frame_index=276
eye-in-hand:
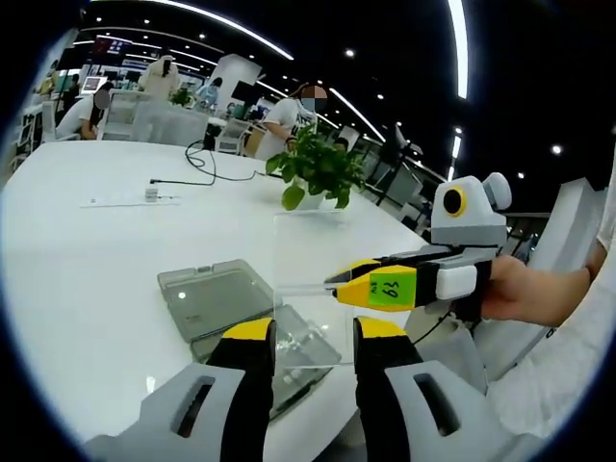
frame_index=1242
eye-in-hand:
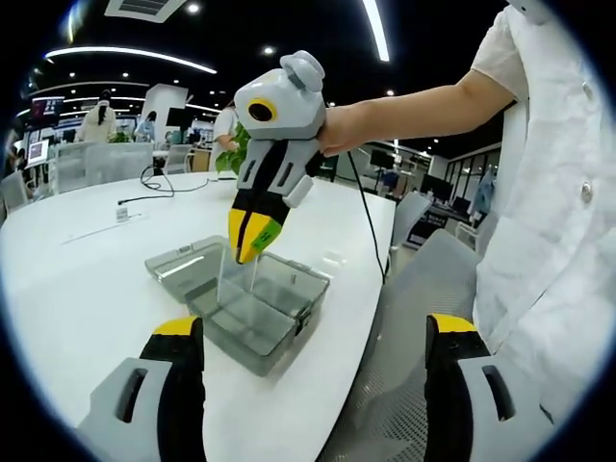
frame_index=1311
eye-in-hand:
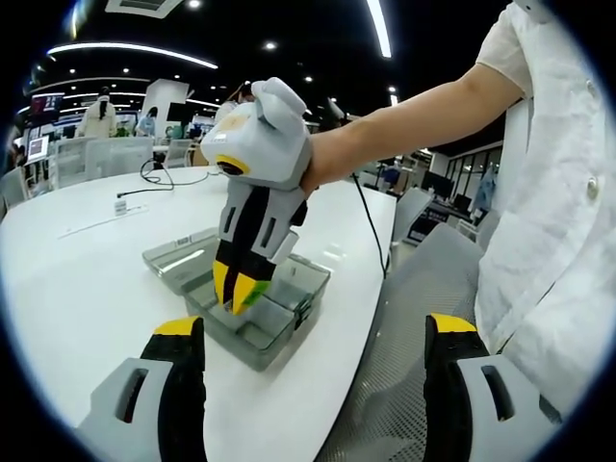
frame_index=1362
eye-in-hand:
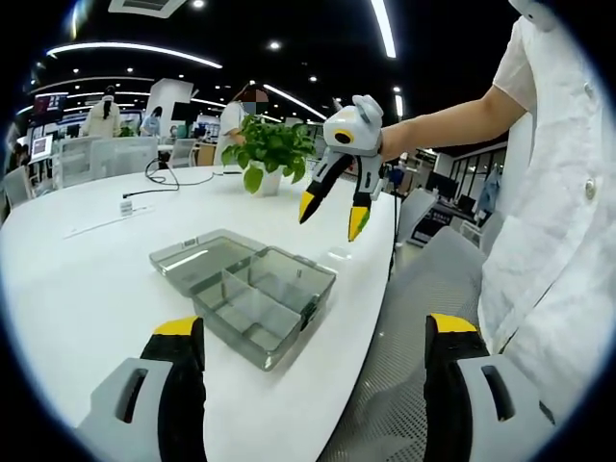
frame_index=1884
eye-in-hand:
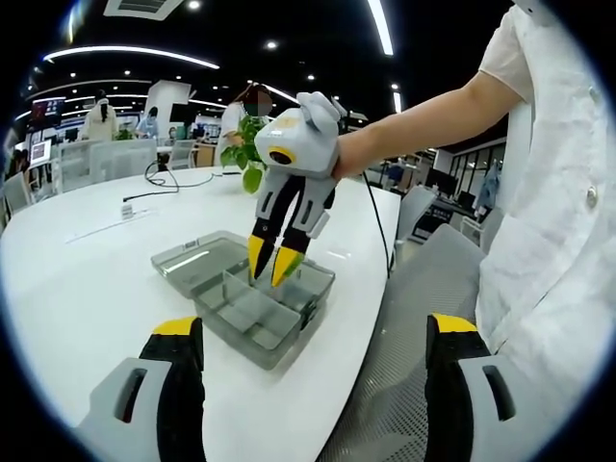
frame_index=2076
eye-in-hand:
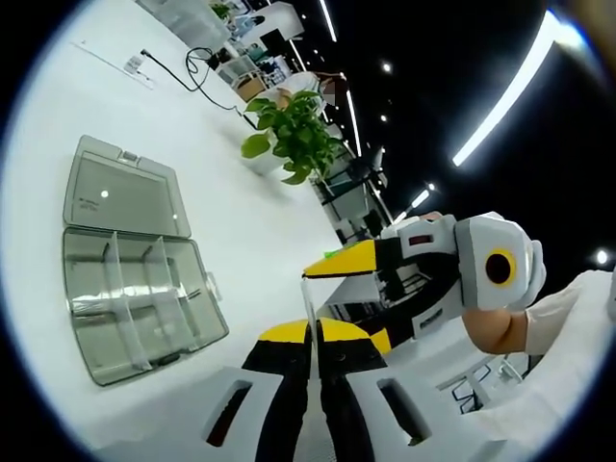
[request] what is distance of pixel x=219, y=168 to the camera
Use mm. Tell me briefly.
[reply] About 436 mm.
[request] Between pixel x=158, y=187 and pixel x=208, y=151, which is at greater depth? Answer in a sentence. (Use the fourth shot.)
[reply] The more distant is pixel x=208, y=151.
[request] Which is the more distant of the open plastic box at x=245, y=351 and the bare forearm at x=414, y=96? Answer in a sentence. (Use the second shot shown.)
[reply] The bare forearm is further away.
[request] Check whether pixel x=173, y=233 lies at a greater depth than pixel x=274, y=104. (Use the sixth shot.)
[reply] no
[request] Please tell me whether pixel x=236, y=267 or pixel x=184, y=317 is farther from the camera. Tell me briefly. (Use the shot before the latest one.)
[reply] Pixel x=236, y=267, I'd say.
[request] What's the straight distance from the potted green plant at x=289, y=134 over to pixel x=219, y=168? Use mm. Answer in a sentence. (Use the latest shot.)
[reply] The distance is about 239 mm.
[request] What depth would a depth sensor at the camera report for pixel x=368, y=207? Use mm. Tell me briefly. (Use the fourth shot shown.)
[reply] About 268 mm from the camera.
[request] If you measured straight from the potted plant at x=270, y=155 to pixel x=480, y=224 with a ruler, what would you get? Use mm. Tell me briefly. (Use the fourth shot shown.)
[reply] 2711 mm
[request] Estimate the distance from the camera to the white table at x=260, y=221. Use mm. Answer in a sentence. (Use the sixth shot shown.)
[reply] It's roughly 518 mm from the lens.
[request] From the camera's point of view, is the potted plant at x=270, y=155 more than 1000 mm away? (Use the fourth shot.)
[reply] no
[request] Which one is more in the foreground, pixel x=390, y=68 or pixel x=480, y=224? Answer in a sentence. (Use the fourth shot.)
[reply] Pretty sure it's pixel x=480, y=224.
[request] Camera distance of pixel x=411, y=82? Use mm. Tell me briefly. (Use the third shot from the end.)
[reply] About 2869 mm from the camera.
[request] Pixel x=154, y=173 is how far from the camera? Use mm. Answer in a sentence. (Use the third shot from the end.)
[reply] It's about 773 mm away.
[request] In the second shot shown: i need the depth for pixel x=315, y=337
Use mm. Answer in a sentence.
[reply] It's about 232 mm away.
